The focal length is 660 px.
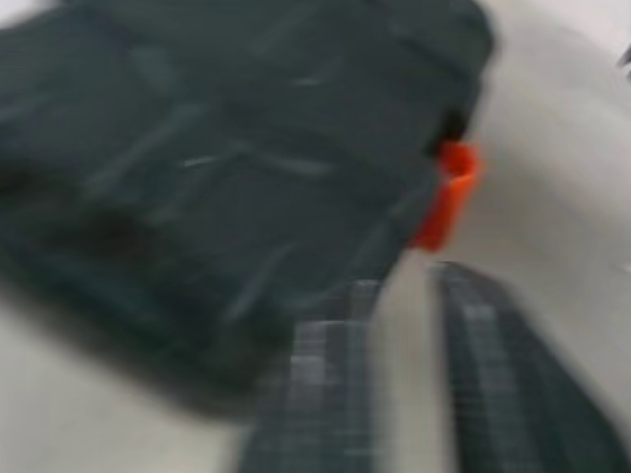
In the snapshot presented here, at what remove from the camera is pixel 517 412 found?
6.3cm

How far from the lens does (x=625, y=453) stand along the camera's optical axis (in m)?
0.06

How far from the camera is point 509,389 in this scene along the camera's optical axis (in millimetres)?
66

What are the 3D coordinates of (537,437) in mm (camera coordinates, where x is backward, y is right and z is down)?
(-61, 21, 19)

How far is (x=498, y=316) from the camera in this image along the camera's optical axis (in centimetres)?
7.5

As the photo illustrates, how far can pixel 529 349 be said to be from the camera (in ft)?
0.23

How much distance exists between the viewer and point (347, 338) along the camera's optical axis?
2.88 inches

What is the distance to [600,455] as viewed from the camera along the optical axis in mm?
61

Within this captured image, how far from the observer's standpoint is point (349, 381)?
0.07 meters

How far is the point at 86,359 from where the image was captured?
0.578ft
